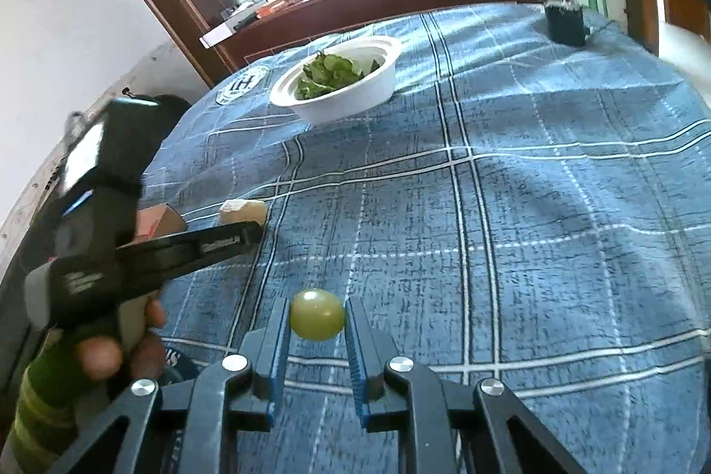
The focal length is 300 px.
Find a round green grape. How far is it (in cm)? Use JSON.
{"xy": [317, 314], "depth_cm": 11.0}
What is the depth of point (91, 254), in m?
0.092
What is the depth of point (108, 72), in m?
1.069
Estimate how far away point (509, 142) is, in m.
0.184
